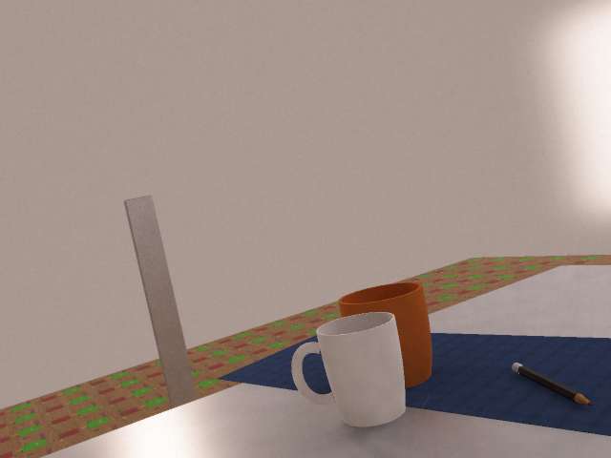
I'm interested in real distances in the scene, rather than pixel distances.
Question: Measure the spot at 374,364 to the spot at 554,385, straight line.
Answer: 6.1 inches

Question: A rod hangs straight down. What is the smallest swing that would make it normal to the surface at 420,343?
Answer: 84°

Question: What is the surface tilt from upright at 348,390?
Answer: 6°

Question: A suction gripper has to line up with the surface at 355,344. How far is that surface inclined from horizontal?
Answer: 89°

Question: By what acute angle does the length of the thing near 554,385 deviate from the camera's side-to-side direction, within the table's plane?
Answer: 81°

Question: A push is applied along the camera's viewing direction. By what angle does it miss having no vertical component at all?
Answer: 3°

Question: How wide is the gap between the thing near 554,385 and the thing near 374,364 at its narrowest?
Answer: 4.5 inches

